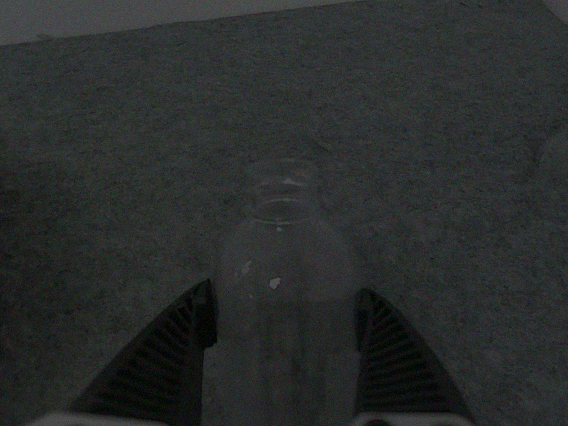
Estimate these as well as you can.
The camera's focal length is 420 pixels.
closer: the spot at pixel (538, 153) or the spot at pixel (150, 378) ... the spot at pixel (150, 378)
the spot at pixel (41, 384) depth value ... 189 mm
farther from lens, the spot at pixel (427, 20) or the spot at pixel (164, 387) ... the spot at pixel (427, 20)
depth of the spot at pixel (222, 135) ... 277 mm
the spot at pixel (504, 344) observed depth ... 201 mm
